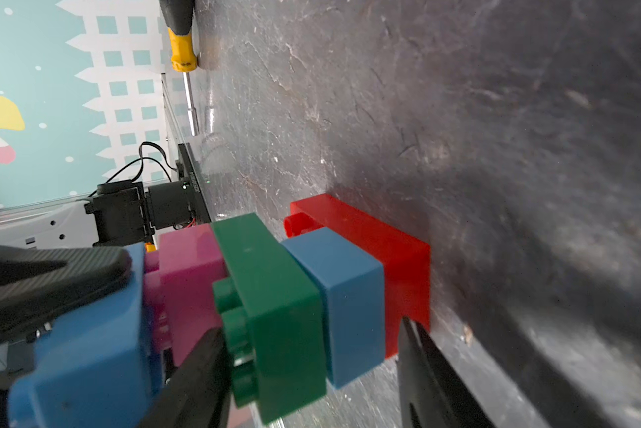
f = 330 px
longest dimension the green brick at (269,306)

roughly 64 mm

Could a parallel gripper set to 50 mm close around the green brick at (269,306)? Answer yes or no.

yes

